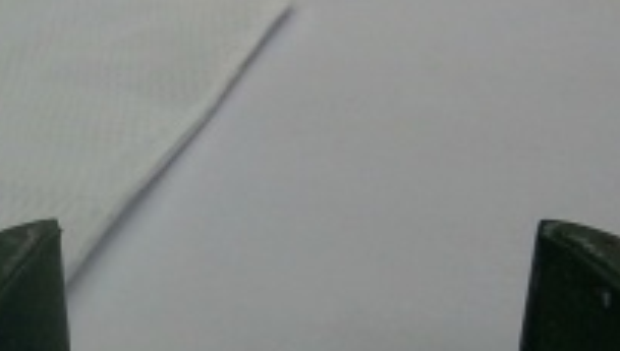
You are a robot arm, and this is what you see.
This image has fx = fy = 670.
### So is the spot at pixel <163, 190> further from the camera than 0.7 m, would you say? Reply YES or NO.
NO

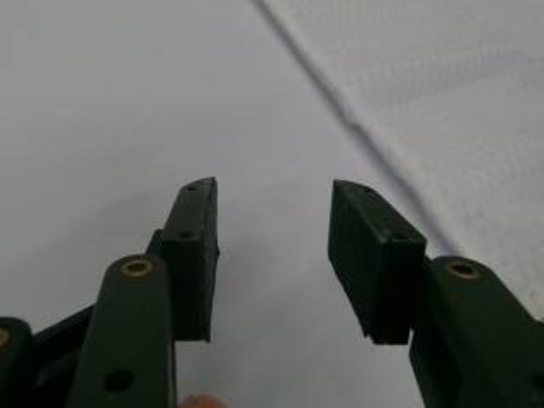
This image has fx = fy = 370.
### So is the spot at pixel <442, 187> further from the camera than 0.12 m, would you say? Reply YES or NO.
YES

